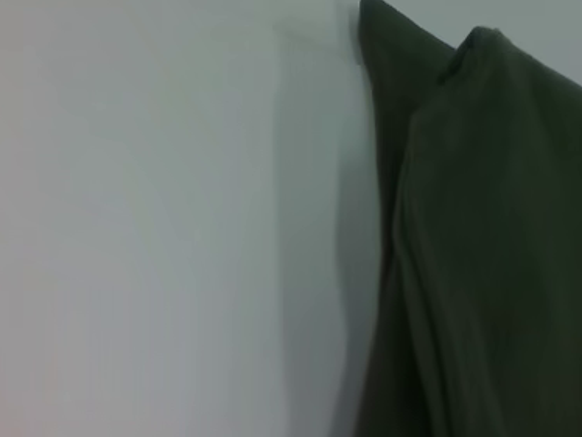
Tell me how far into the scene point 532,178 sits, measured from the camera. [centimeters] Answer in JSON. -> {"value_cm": 31.0}
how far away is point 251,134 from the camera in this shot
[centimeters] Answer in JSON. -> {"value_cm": 26.8}
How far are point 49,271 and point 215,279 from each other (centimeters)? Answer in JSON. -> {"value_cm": 4.0}
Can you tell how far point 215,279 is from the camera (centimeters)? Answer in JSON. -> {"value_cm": 22.9}
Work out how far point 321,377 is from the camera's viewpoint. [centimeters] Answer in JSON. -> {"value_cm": 22.5}
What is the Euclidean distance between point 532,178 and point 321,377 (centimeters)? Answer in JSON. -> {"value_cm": 12.2}
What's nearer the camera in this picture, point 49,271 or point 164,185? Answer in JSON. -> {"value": "point 49,271"}
